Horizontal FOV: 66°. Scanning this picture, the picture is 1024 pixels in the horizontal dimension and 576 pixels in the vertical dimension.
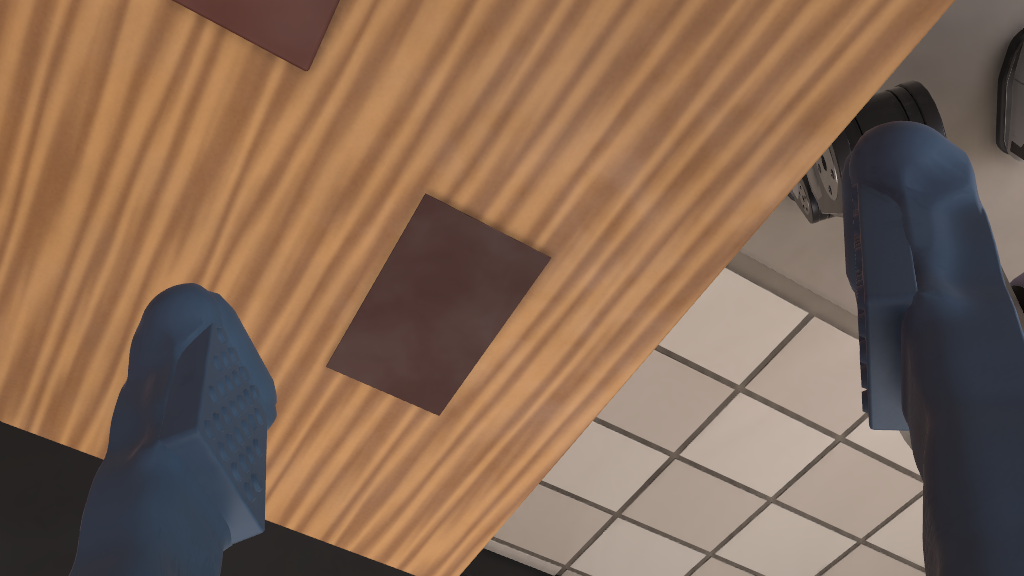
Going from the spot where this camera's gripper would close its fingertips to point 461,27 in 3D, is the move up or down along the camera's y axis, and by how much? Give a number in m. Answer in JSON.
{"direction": "up", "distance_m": 0.124}

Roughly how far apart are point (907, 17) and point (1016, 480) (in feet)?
1.206

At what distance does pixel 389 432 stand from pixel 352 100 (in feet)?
0.753

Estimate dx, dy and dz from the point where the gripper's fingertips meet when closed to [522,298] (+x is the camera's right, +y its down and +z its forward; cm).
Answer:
(0.3, 0.8, 32.8)

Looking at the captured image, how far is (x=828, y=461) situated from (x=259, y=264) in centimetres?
143.4

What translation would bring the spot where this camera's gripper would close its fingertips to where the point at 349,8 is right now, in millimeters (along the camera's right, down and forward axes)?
(-81, -132, 242)

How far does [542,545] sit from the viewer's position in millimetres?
1763

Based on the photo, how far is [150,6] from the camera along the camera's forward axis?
379 mm

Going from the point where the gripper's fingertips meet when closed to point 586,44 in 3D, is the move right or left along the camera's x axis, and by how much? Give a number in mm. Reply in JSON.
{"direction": "right", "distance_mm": 33}

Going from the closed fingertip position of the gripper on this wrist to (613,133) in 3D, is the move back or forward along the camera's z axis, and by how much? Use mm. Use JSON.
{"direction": "forward", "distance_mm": 274}

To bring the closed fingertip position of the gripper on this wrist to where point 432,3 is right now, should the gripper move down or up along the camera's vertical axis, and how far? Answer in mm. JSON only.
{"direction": "up", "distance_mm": 133}

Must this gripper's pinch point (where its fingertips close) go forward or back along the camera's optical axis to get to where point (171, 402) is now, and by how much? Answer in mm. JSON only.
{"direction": "back", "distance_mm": 23}

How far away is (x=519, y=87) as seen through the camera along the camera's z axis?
1.303 feet

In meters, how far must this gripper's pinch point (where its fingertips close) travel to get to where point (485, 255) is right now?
0.314

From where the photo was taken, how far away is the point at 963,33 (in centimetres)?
113.9

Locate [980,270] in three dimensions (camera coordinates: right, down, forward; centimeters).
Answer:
(5.5, -0.2, 9.3)

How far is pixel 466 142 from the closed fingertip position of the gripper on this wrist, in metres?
0.289

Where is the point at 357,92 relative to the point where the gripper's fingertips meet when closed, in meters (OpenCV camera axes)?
(-0.081, -0.097, 0.265)

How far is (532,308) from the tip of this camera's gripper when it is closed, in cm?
33.6

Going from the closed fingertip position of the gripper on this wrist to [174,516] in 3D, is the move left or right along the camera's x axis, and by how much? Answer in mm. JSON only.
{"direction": "left", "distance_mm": 46}
